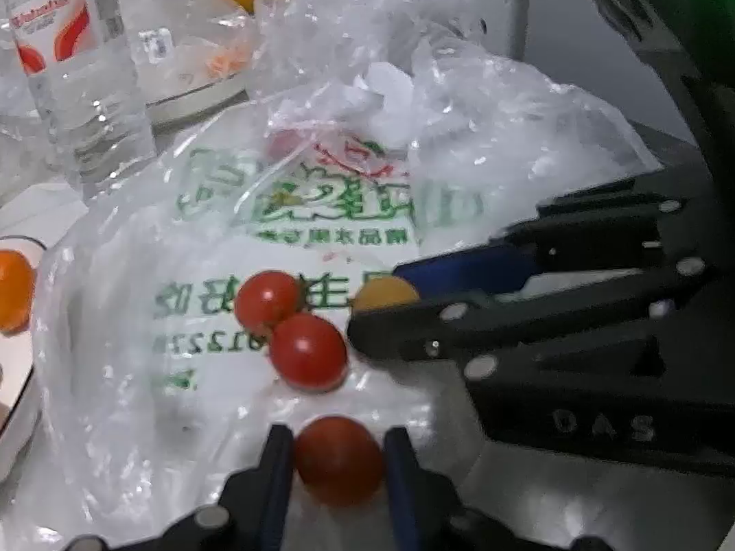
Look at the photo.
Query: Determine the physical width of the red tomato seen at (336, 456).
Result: Edge to edge, the red tomato seen at (336, 456) spans 2.3 cm.
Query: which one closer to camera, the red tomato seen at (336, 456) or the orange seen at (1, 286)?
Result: Of the red tomato seen at (336, 456) and the orange seen at (1, 286), the shallower in depth is the red tomato.
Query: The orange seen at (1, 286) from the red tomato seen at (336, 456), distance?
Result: Measured in 3D, the distance from the orange seen at (1, 286) to the red tomato seen at (336, 456) is 17.2 cm.
